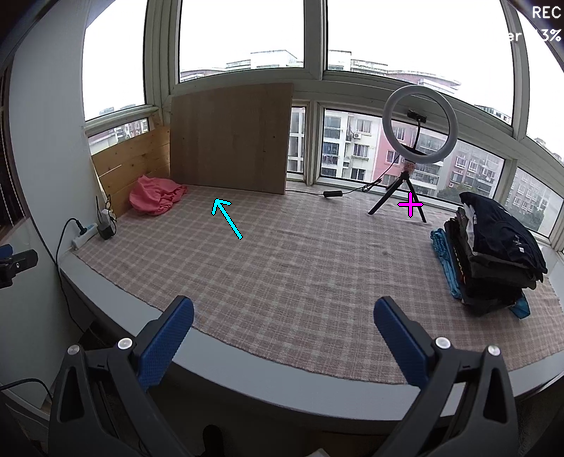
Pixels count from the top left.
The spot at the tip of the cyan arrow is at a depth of 29 inches.
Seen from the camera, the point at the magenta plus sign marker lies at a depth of 29 inches.
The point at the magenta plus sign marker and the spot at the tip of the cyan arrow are 29 inches apart.
